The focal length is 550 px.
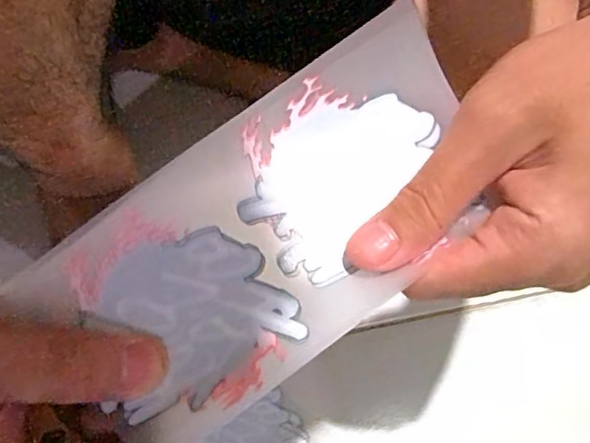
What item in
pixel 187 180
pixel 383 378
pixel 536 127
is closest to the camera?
pixel 536 127

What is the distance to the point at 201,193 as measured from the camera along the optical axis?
20.6 centimetres

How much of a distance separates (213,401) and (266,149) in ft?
0.30

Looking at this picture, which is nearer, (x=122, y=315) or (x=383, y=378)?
(x=122, y=315)

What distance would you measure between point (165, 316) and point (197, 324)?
0.040 ft

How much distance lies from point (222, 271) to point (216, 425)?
0.06 meters

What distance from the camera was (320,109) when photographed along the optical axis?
0.20 m

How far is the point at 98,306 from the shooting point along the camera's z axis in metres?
0.20

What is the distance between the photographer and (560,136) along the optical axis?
0.597 ft

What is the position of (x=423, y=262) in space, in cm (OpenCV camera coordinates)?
(4.4, 1.4, 19.7)

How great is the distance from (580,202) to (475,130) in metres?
0.04

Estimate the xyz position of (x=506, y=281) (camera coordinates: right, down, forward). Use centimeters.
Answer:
(6.7, 2.0, 18.3)

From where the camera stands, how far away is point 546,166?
18.3cm

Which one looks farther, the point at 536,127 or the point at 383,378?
the point at 383,378

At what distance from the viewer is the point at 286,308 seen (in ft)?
0.65

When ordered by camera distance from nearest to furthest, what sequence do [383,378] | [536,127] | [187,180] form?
[536,127] < [187,180] < [383,378]

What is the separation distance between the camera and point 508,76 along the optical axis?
0.19 metres

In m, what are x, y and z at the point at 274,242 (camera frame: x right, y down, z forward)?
(-0.008, 0.008, 0.208)

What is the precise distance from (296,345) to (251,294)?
27 mm

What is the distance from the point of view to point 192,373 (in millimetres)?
190

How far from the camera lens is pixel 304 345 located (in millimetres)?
187

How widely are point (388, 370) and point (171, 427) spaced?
0.28m

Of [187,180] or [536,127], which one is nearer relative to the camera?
[536,127]
